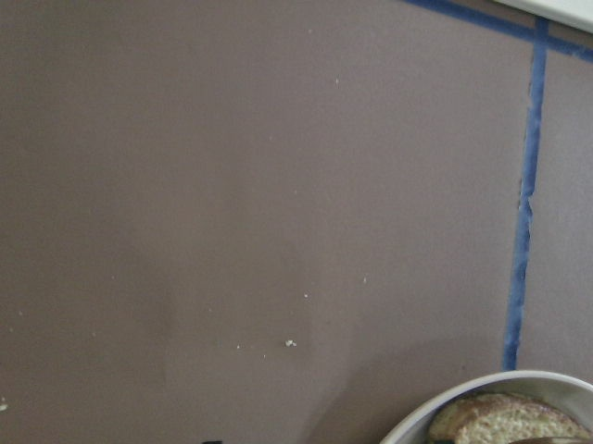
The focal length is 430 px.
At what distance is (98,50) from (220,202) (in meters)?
0.094

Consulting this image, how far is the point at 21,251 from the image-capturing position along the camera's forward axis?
0.193 meters

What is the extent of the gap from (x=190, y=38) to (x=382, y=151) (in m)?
0.116

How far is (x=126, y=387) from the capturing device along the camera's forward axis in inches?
7.76

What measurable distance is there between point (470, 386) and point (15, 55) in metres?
0.268

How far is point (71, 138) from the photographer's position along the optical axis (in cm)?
20.2

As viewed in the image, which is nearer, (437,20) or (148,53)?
(148,53)

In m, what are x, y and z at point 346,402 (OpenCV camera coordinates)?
(0.025, 0.090, 0.217)

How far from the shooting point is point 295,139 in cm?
22.5

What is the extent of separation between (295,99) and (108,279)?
12.9 centimetres

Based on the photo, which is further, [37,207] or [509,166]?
[509,166]

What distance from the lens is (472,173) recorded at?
0.246m

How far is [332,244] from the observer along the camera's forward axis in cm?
22.4

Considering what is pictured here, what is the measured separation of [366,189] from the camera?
231mm

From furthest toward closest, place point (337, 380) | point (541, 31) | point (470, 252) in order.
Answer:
point (541, 31) → point (470, 252) → point (337, 380)

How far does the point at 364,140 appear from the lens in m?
0.234

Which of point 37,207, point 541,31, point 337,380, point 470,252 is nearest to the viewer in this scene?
point 37,207

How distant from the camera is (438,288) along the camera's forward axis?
0.770ft

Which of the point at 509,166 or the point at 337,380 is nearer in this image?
the point at 337,380

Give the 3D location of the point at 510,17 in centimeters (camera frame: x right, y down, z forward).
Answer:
(13.0, -12.7, 26.2)

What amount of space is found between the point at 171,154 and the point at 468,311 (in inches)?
7.00

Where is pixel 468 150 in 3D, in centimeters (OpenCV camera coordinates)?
(9.8, -4.3, 24.7)

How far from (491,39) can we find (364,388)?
21.5 cm
